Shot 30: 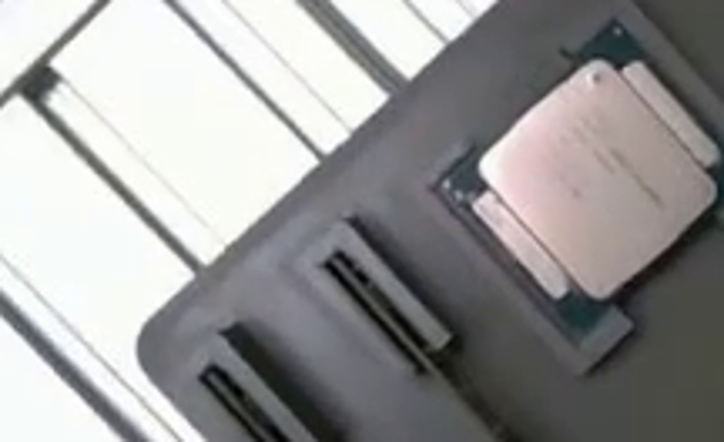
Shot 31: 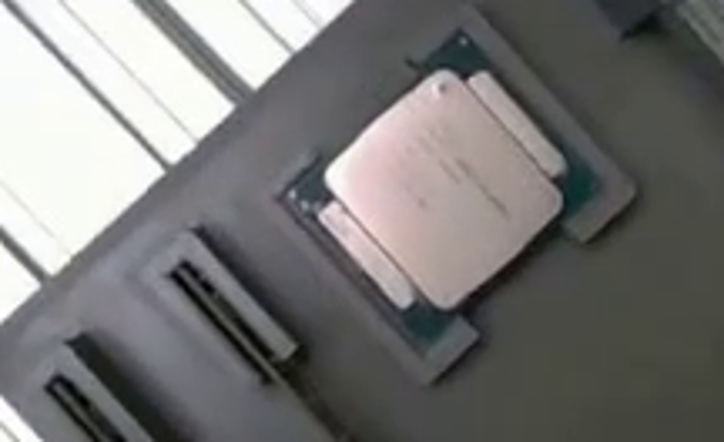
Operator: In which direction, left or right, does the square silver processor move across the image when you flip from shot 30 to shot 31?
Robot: left
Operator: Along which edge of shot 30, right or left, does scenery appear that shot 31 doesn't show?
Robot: left
